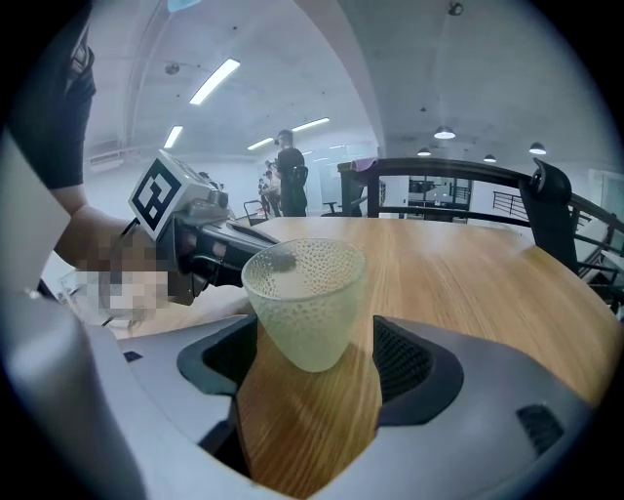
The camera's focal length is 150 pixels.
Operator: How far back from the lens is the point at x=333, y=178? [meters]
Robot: 5.19
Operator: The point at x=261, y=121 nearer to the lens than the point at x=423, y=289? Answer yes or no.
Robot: No.
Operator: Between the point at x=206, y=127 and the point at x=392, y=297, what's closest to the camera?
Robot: point at x=392, y=297
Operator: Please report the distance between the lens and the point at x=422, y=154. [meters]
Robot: 4.36
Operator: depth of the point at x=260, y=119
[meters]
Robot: 3.75
